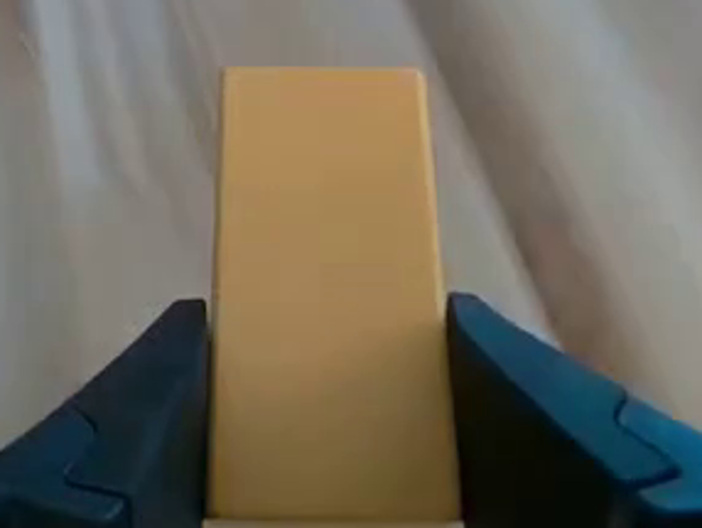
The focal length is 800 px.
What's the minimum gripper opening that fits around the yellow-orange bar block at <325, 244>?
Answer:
0.030 m
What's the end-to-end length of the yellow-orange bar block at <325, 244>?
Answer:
0.063 m
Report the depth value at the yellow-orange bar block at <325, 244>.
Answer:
0.109 m
